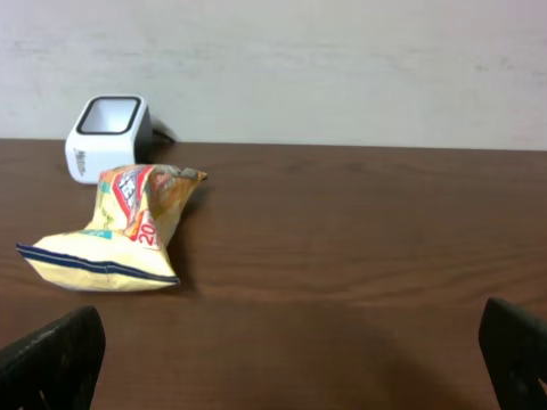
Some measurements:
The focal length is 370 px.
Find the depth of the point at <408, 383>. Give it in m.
It's about 0.25 meters away.

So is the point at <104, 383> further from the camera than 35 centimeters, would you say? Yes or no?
no

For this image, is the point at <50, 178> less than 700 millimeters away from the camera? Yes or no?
yes

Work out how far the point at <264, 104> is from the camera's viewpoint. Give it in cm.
59 centimeters, roughly.

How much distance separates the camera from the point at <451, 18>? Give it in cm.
I'd estimate 51 centimeters.

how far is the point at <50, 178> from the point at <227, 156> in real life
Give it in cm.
It comes to 25 centimeters.

